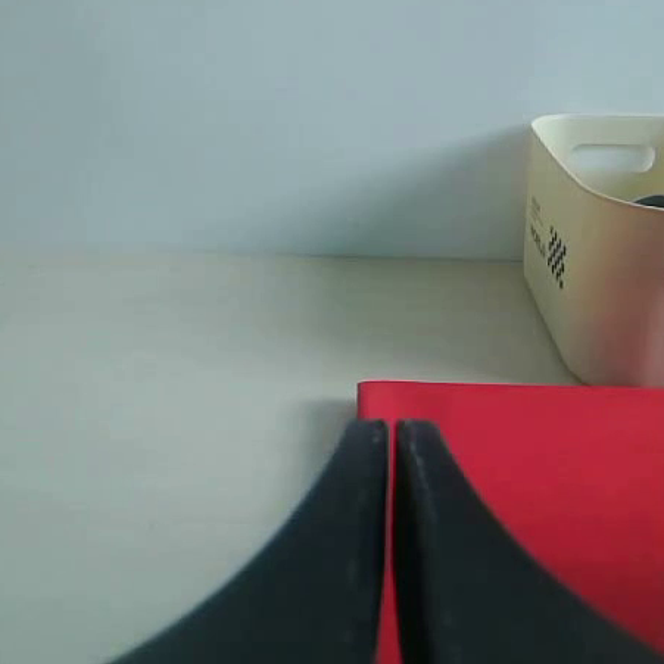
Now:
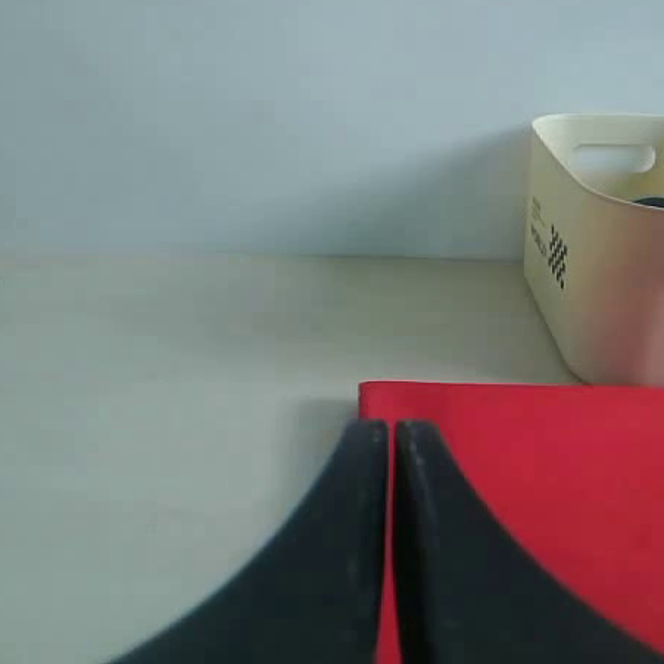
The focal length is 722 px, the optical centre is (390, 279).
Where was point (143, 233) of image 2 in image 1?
[142, 233]
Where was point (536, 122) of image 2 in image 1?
[535, 123]
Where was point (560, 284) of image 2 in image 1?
[559, 284]
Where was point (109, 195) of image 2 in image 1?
[109, 194]
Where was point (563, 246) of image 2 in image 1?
[562, 246]
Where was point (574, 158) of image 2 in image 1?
[573, 158]
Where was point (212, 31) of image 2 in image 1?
[212, 31]
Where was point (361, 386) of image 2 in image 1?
[360, 386]
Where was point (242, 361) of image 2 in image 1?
[241, 361]
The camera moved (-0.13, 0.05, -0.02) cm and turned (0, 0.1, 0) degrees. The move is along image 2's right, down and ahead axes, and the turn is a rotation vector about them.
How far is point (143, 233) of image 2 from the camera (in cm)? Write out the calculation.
Same point in image 1: (142, 233)
Lens distortion: small
Without the rotation = (142, 233) rotated by (0, -0.1, 0) degrees = (141, 233)
Shift in x = 141 - 143 = -2 px, too small to triangulate
Depth: about 69.6 cm
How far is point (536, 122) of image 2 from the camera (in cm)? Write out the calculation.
Same point in image 1: (535, 123)
Lens distortion: small
Without the rotation = (535, 123) rotated by (0, -0.1, 0) degrees = (534, 123)
Shift in x = 534 - 536 = -2 px, too small to triangulate
Depth: about 63.1 cm
